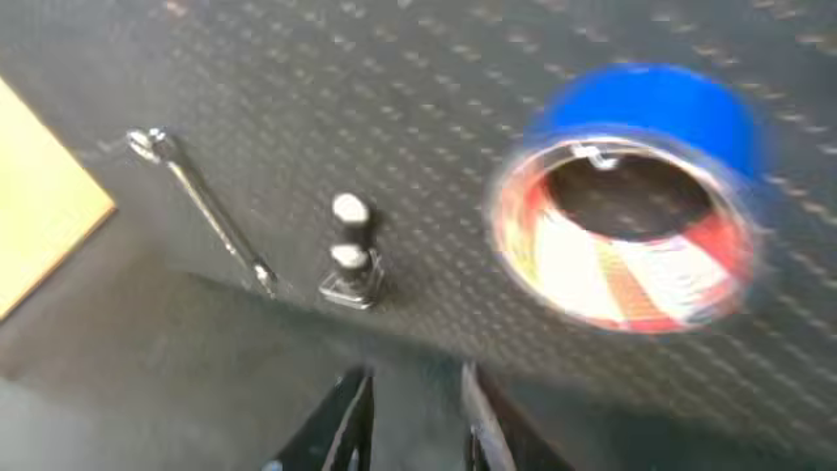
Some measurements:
Operator: The blue tape roll at (x=628, y=208) — depth?
Robot: 7.6 inches
Operator: How far forward along the gripper's pointing direction does the wrench at (x=203, y=208) sit relative to the gripper's fingertips?
Robot: 12.7 inches
Operator: Looking at the gripper, is the wrench at (x=203, y=208) off to its left or its right?
Robot: left
Operator: is it lined up with the blue tape roll at (x=628, y=208) within 2 inches or not
Robot: nope
